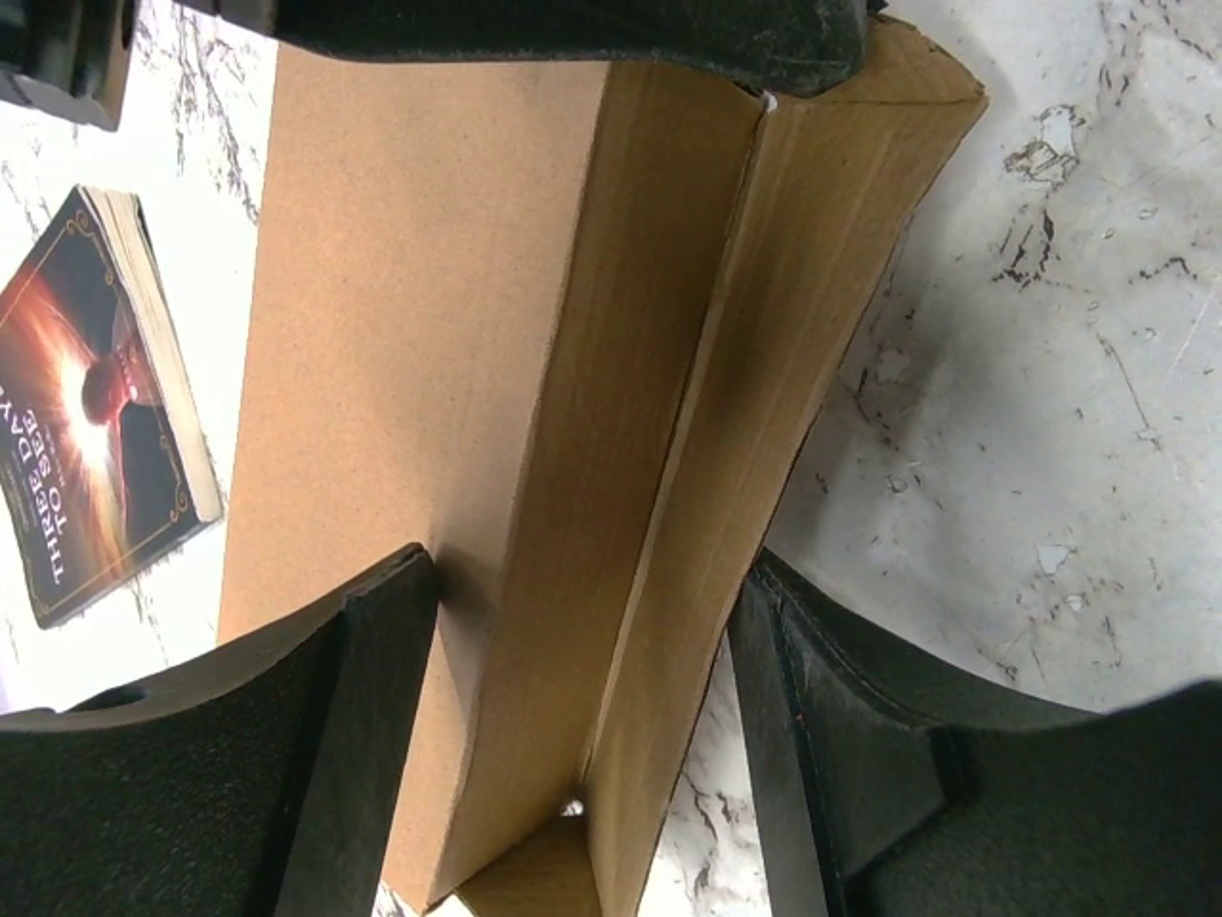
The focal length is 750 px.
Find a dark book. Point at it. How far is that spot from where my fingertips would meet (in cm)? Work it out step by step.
Where the fingertips would meet: pixel (581, 561), depth ≈ 14.9 cm
Dark book: pixel (107, 482), depth ≈ 33.3 cm
Forward = object depth − fingertip depth = 33.3 − 14.9 = 18.4 cm
Right of the fingertips ≈ -22.2 cm
Down from the fingertips ≈ -1.2 cm
Distance = √(forward² + right² + down²) = √(18.4² + (-22.2)² + (-1.2)²) = 28.9 cm
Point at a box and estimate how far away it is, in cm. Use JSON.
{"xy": [562, 295], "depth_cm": 11.6}
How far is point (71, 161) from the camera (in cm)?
34.6
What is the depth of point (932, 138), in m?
0.119
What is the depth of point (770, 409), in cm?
13.1
